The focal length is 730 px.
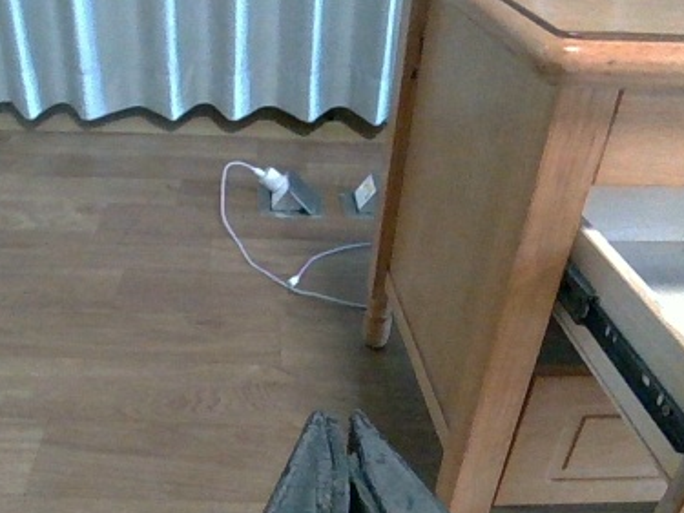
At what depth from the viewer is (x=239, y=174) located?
4.700ft

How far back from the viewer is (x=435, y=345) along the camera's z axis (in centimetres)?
70.3

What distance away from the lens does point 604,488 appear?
0.63m

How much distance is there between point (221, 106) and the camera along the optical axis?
159.7cm

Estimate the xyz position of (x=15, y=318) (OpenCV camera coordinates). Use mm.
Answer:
(-456, 86, 970)

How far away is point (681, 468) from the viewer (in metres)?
0.38

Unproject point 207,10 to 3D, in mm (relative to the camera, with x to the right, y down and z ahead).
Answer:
(-279, -504, 1498)

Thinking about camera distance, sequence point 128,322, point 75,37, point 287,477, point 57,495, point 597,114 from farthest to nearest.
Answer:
point 75,37, point 128,322, point 57,495, point 597,114, point 287,477

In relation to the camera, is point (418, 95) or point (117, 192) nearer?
point (418, 95)

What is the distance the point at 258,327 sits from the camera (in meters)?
1.01

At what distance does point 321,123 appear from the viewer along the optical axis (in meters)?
1.67

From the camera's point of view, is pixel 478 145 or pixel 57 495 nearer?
pixel 478 145

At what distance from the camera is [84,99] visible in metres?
1.51

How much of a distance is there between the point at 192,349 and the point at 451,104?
0.50m

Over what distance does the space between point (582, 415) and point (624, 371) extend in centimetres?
14.2

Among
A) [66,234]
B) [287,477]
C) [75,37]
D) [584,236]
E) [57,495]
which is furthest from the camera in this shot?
[75,37]

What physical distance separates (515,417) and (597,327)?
0.12 m

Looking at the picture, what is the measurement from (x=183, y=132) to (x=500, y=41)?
1.22m

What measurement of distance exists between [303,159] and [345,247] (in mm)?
360

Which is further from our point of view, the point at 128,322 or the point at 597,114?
the point at 128,322

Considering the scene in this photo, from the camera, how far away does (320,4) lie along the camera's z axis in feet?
4.81

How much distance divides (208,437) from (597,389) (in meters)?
0.45

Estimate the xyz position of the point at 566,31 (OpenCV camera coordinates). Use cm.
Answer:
(11.9, -12.0, 41.3)
